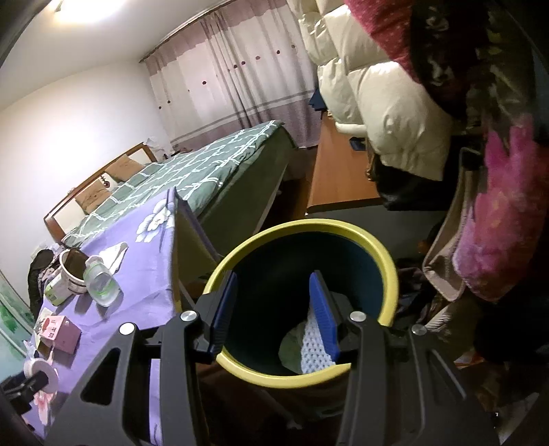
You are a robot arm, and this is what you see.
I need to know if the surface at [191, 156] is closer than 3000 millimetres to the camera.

Yep

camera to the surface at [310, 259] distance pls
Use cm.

Approx. 32.2 centimetres

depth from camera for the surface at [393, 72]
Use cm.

Approx. 13.5 centimetres

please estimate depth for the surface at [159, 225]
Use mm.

Approx. 353 millimetres

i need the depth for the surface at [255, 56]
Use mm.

Approx. 2117 millimetres

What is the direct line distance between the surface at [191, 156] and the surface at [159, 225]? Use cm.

Approx. 194.5 centimetres

